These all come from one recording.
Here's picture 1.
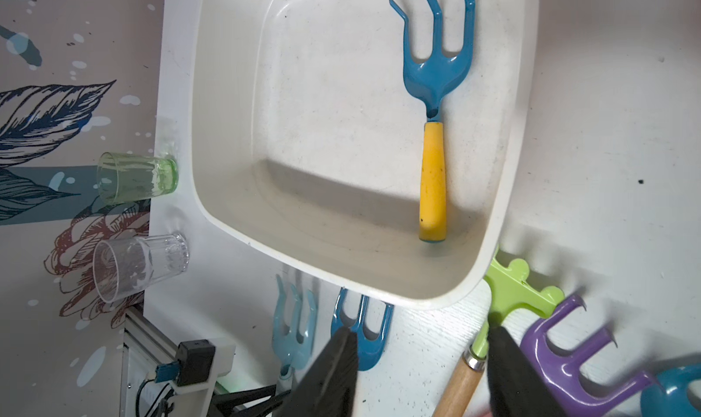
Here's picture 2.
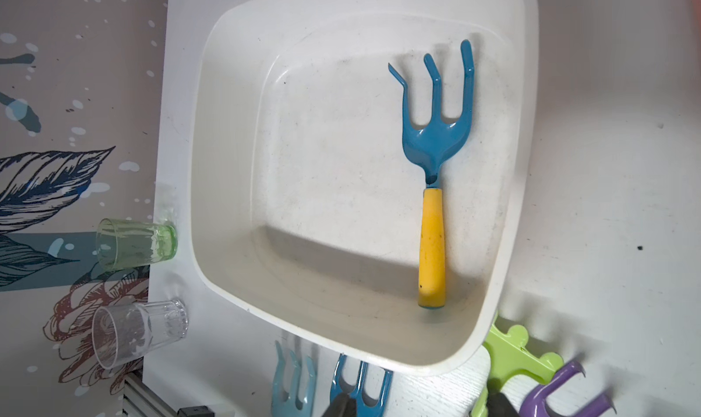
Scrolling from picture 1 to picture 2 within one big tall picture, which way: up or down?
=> up
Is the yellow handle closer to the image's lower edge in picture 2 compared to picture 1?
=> yes
